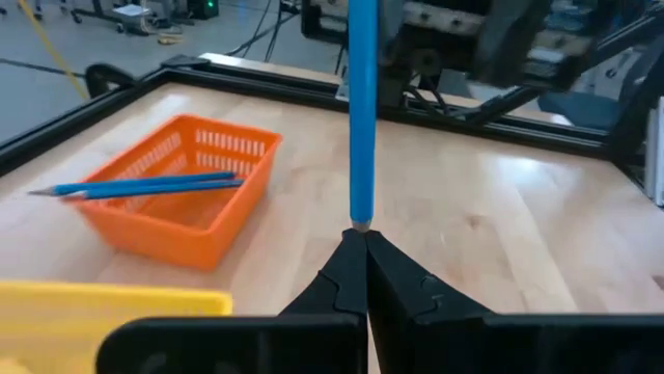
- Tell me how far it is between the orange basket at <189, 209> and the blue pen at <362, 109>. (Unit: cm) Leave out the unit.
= 26.8
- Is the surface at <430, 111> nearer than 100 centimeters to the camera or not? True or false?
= True
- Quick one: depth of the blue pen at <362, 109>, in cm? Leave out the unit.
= 9.2
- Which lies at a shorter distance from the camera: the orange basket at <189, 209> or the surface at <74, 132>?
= orange basket at <189, 209>
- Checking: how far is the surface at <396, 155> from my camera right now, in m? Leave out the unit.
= 0.447
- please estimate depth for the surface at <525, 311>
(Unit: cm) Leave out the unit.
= 26.9
